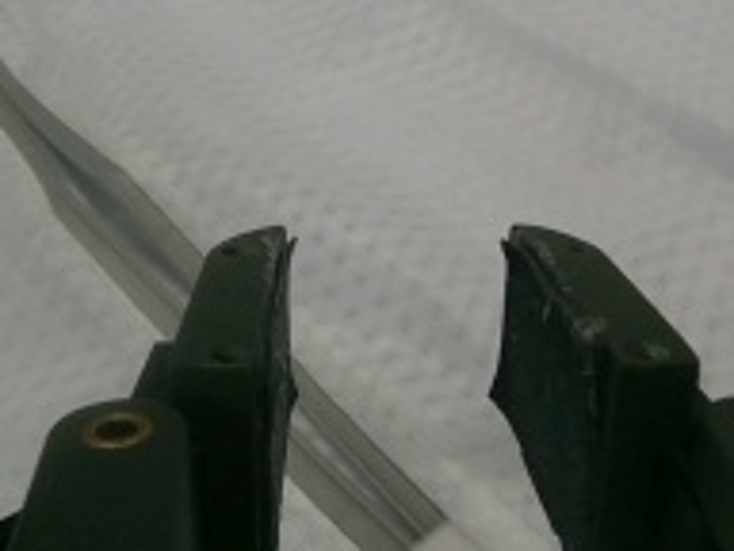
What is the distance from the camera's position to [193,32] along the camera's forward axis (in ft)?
0.774

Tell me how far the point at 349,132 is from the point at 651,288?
8.2 cm

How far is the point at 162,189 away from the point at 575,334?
14.6 cm

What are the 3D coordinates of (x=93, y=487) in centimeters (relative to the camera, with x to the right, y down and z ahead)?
(-2.1, 1.6, 6.2)

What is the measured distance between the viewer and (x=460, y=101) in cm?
20.9

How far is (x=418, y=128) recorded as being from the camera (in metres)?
0.205

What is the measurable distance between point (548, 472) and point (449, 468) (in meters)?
0.071

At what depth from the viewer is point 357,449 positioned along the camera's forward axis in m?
0.164

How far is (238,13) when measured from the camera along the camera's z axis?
0.238 meters

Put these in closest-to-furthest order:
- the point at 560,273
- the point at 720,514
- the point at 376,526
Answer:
the point at 720,514 < the point at 560,273 < the point at 376,526

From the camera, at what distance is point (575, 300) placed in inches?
3.33

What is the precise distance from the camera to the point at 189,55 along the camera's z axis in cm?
23.0

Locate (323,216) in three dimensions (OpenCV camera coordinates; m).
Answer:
(-0.010, -0.014, 0.194)

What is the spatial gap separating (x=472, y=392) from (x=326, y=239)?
50 millimetres

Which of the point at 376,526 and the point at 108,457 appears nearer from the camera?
the point at 108,457

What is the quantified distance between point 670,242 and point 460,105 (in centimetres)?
6.2

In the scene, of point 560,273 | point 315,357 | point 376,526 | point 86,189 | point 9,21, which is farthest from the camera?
point 9,21

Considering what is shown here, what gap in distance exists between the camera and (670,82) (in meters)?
0.200

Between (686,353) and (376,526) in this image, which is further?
(376,526)

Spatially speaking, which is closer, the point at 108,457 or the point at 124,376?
the point at 108,457

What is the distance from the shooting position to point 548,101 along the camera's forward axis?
0.204m

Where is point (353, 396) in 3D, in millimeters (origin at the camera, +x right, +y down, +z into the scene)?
(-3, 25, 170)
